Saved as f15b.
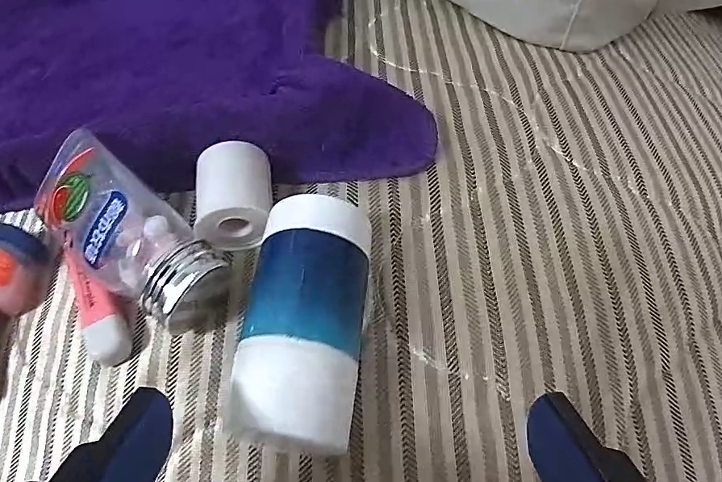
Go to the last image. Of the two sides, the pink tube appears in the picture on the left.
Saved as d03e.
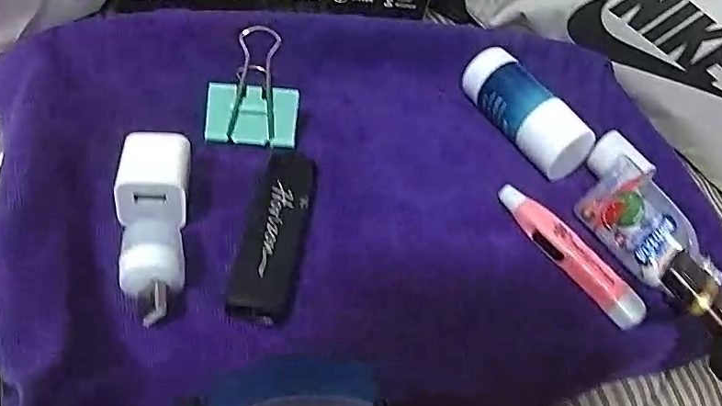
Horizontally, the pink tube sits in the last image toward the right.
